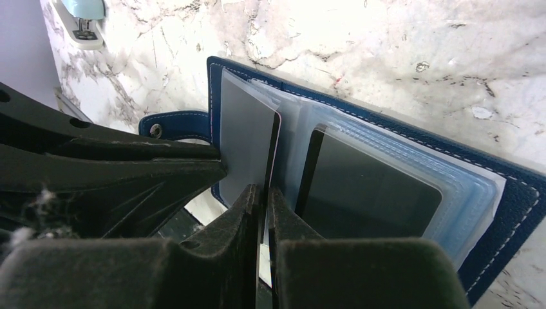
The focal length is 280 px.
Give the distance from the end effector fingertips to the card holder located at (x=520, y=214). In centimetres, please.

Approximately 10.3 cm

